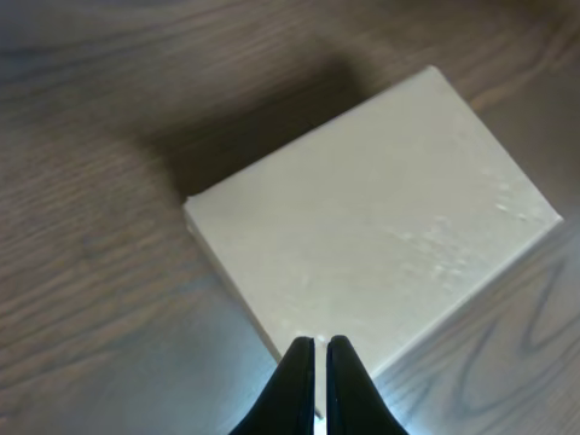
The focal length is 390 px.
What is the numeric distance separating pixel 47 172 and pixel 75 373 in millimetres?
148

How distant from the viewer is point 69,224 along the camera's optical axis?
0.300m

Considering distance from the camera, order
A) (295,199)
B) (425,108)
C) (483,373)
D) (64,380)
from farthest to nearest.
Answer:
(483,373), (64,380), (425,108), (295,199)

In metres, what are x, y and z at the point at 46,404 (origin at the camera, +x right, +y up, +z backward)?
(-0.170, -0.131, -0.286)

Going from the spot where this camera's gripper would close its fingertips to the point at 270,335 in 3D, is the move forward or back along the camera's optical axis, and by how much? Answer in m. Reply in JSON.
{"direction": "forward", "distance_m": 0.127}

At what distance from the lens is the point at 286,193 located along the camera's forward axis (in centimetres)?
23.3

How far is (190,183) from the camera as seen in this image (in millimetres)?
322

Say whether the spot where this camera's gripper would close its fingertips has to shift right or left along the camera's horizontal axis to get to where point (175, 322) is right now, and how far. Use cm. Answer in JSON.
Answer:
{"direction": "left", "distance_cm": 9.4}

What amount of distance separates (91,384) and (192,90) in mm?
238

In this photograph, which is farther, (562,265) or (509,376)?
(562,265)

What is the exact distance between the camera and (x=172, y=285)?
311 mm

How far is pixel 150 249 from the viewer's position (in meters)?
0.310

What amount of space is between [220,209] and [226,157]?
0.115 metres

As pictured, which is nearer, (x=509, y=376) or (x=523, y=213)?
(x=523, y=213)

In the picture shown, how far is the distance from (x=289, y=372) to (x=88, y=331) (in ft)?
0.892

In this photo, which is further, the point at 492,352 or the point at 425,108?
the point at 492,352

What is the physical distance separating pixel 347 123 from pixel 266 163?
59mm

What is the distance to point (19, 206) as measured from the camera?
29.4 centimetres

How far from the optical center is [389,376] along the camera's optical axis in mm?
344

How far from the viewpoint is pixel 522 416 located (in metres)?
0.372

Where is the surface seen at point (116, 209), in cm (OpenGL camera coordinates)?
(-13.1, 0.6, -30.8)

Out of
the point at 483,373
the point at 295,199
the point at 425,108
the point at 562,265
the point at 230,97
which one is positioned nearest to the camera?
the point at 295,199

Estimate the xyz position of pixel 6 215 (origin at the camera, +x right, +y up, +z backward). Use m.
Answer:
(-0.201, 0.001, -0.291)

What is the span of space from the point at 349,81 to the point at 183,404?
0.308 metres

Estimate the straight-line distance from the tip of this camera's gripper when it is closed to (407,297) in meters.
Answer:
0.163

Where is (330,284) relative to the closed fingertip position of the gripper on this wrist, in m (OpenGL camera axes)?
(0.018, -0.006, -0.137)

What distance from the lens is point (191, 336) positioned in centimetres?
31.1
